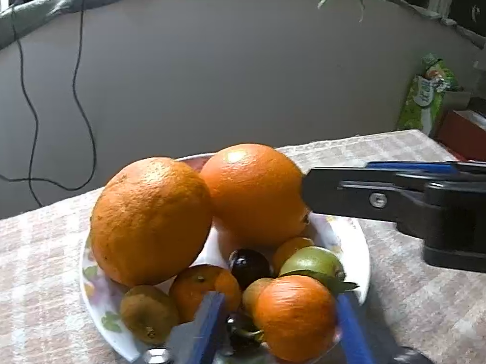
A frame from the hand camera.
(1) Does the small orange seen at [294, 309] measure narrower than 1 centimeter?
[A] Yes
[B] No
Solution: B
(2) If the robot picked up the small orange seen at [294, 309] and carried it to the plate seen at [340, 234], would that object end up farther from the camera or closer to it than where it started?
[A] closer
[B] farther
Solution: B
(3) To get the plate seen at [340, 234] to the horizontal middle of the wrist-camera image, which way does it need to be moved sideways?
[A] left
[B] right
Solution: A
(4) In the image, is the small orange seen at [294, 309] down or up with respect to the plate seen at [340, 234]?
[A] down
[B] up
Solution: A
